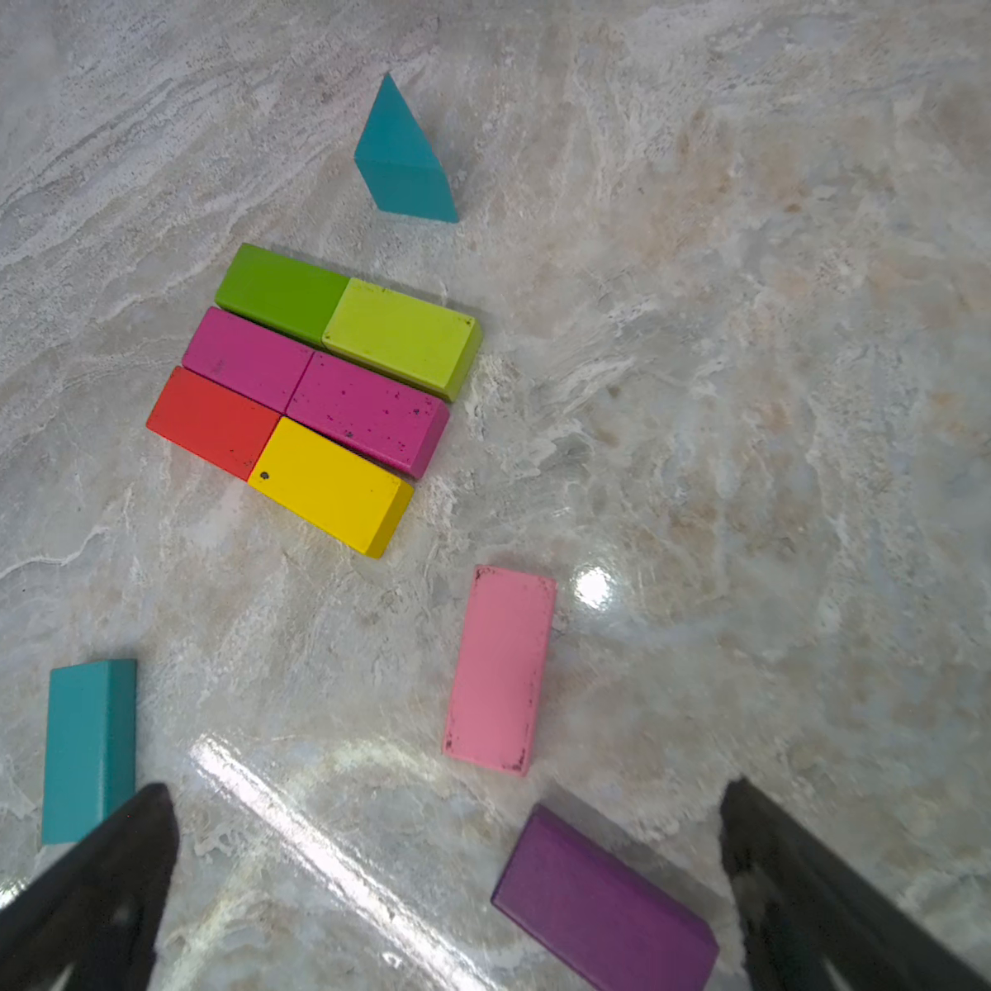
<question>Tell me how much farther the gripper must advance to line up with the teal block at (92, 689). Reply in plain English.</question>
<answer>Along where the gripper points, the separation between its tips and the teal block at (92, 689) is 3.9 inches.</answer>
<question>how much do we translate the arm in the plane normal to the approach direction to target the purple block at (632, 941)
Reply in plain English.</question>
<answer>In its own frame, the gripper should go toward the purple block at (632, 941) by 2.0 inches to the right and 3.6 inches down.</answer>
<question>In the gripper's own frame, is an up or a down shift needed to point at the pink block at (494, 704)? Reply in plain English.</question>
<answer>For pointing at the pink block at (494, 704), the required vertical shift in the tool frame is down.</answer>
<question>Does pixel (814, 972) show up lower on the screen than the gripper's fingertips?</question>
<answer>Yes.</answer>
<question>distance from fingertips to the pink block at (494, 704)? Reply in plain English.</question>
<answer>The separation between the fingertips and the pink block at (494, 704) measures 3.5 inches.</answer>
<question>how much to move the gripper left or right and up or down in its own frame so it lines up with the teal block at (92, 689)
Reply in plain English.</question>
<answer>In the gripper's frame, pointing the fingers straight at the teal block at (92, 689) calls for a shift of 5.7 inches to the left and 2.9 inches down.</answer>
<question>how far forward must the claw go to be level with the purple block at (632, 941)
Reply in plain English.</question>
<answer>To be level with the purple block at (632, 941), the gripper must still advance 1.1 inches.</answer>
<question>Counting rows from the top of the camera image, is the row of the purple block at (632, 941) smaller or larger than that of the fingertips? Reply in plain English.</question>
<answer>The row number is larger for the purple block at (632, 941).</answer>
